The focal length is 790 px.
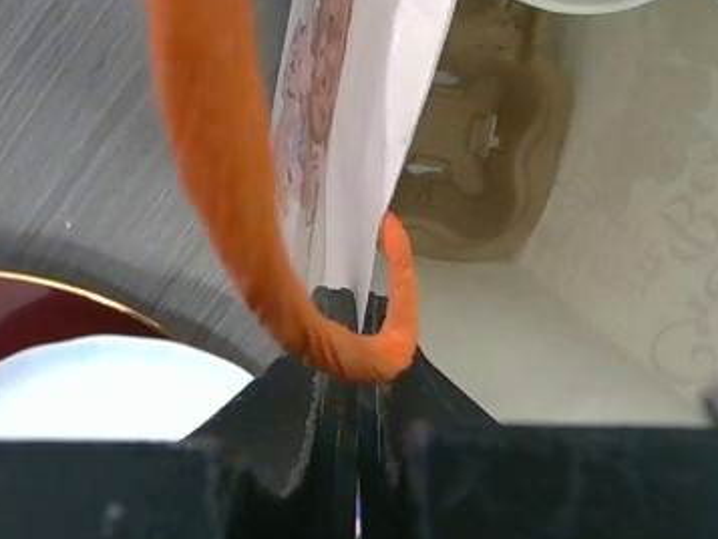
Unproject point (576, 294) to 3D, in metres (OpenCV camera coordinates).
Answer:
(0.085, 0.010, 0.308)

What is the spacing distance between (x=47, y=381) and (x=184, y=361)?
60 millimetres

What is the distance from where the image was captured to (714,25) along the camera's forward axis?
0.851 feet

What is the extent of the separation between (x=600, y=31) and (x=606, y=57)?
0.01 meters

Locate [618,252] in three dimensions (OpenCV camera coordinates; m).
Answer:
(0.095, -0.006, 0.287)

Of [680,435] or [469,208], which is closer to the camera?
[680,435]

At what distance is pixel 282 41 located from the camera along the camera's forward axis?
0.36m

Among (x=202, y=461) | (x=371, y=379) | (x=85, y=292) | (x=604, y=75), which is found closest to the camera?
(x=202, y=461)

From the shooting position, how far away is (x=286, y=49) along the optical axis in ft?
1.12

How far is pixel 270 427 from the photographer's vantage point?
8.5cm

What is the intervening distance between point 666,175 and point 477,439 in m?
0.26

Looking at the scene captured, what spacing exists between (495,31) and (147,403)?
0.766 feet

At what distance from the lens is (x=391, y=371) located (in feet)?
0.34

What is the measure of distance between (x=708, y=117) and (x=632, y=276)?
0.06 meters

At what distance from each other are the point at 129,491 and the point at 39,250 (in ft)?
1.22

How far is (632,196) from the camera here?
28.6cm

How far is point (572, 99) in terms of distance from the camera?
33.7 cm

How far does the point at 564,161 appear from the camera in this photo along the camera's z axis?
13.21 inches

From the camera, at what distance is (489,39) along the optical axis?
0.35m

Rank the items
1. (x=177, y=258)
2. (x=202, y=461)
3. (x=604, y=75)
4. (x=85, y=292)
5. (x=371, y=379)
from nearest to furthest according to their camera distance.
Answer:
1. (x=202, y=461)
2. (x=371, y=379)
3. (x=604, y=75)
4. (x=85, y=292)
5. (x=177, y=258)

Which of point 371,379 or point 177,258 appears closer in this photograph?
point 371,379

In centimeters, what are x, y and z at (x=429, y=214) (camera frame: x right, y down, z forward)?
(3.2, -2.6, 36.2)
